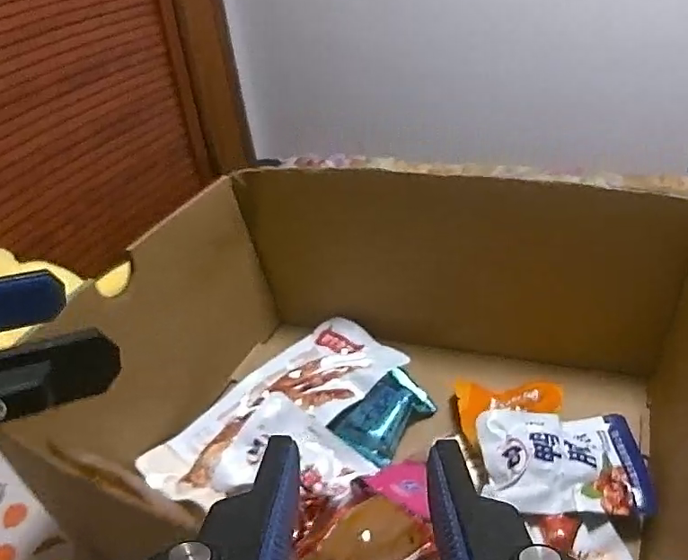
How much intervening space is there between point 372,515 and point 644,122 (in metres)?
1.93

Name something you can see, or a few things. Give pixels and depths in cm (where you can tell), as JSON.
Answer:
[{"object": "white-and-blue packet", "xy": [565, 460], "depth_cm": 23.3}, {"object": "teal packet", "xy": [381, 415], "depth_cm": 30.5}, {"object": "orange packet", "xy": [507, 402]}, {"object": "brown cardboard box", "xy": [464, 187], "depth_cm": 30.6}]

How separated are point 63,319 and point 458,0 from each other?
1.88 m

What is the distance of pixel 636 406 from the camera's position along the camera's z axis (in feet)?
0.96

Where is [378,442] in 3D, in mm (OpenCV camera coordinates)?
(19, 90, 296)

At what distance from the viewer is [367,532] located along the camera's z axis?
224mm

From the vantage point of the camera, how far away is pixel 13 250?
831 mm

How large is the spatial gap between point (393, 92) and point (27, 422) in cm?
199.9

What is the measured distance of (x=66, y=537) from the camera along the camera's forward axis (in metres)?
0.27

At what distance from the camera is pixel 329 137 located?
88.87 inches

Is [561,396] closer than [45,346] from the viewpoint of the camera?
No

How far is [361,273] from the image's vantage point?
1.203 ft

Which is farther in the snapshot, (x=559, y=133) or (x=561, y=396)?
(x=559, y=133)

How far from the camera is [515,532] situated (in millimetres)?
84

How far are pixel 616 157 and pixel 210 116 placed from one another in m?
1.42

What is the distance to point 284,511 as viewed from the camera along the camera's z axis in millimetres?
93

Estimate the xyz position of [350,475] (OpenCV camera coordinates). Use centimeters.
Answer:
(0.3, 10.4, 28.4)

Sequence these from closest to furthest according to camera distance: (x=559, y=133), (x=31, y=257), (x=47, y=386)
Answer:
(x=47, y=386) → (x=31, y=257) → (x=559, y=133)
